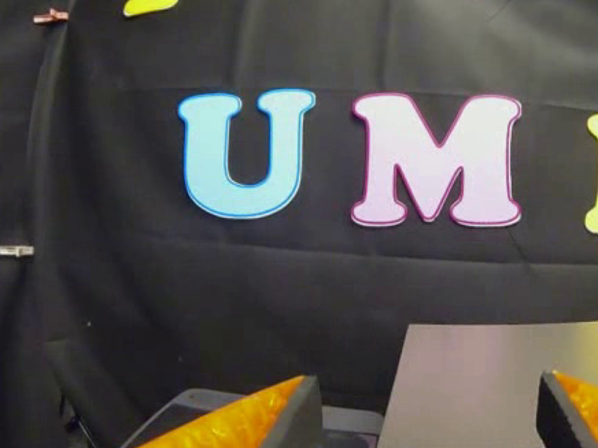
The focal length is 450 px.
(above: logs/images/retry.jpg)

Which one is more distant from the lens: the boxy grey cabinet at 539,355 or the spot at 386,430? boxy grey cabinet at 539,355
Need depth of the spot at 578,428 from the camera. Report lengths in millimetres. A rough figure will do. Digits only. 95
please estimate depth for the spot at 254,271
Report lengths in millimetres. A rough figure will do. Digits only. 1004
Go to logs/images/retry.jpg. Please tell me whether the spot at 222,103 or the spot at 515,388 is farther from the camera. spot at 222,103
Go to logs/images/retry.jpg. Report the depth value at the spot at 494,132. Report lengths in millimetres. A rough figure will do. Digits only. 846
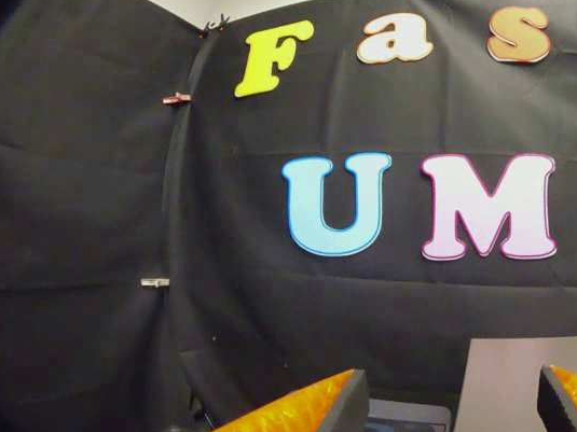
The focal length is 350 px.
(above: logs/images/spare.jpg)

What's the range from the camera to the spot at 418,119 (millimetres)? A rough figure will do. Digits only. 897
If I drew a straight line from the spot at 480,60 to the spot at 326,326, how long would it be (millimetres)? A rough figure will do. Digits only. 1000
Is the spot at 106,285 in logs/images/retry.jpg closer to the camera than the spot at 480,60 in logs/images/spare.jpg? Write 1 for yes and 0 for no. 0
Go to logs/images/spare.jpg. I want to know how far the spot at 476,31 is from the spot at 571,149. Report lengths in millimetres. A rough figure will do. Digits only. 520
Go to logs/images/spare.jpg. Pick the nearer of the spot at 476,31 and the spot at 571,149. spot at 571,149
